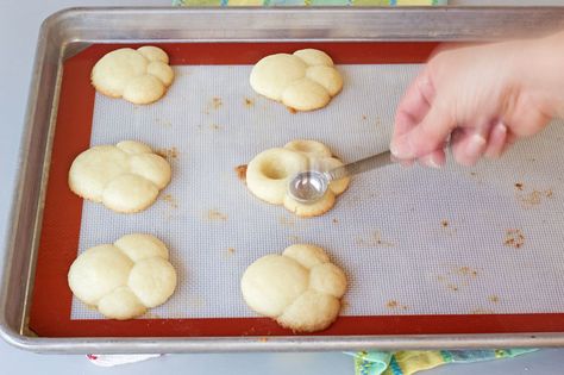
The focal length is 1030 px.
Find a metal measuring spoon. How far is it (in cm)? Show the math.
Position in the image: (323, 179)
Opposite edges: (289, 193), (390, 155)
Span in the image = √((390 - 289)² + (193 - 155)²) = 108 px
Actual span ≈ 8.1 cm
Distance from the camera = focal length · actual span / span in the image = 1030 · 8.1 / 108 = 77.2 cm
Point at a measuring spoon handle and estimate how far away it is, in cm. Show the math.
Position in the image: (361, 166)
Opposite edges: (327, 176), (390, 156)
Span in the image = √((390 - 327)² + (176 - 156)²) = 66 px
Actual span ≈ 4.9 cm
Distance from the camera = focal length · actual span / span in the image = 1030 · 4.9 / 66 = 76.5 cm
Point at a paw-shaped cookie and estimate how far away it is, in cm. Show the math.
Position in the image: (124, 276)
Opposite edges: (69, 285), (174, 269)
Span in the image = √((174 - 69)² + (285 - 269)²) = 106 px
Actual span ≈ 7.5 cm
Distance from the camera = focal length · actual span / span in the image = 1030 · 7.5 / 106 = 72.9 cm
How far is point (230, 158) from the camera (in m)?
0.80
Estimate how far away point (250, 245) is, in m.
0.76
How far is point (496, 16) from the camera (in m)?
0.86
